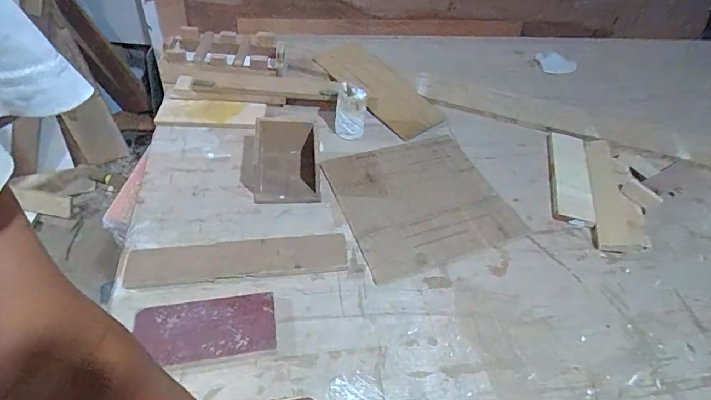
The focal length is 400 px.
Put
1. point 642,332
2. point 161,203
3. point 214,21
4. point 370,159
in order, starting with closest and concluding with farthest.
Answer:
point 642,332 < point 161,203 < point 370,159 < point 214,21

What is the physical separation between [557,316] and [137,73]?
1.767 metres

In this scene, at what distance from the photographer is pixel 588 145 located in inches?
35.08

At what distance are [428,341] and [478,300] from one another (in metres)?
0.113

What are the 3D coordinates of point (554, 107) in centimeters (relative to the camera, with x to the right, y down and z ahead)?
(50.7, -23.6, 102.5)

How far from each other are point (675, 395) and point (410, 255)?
418mm

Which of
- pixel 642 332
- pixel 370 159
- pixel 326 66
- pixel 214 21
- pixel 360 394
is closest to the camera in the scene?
pixel 360 394

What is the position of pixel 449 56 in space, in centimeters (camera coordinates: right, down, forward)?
(27.6, -42.2, 117.9)

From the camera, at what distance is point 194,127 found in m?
0.868

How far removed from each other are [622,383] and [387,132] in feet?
2.032

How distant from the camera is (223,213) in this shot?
72.5 centimetres

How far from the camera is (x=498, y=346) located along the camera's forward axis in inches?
23.63

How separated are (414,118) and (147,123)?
1.422 m

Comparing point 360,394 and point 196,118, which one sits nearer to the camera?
point 360,394

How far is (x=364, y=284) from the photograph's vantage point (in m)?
0.655

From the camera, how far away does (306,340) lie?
0.588m

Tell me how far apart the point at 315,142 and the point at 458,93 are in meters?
0.447

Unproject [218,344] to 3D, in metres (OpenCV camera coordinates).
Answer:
(-0.188, 0.199, 0.551)

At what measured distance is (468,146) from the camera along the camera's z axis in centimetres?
88.9

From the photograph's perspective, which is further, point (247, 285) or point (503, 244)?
point (503, 244)

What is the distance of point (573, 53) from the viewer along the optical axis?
3.739 ft

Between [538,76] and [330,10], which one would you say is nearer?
[538,76]

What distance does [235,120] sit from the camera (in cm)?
88.5
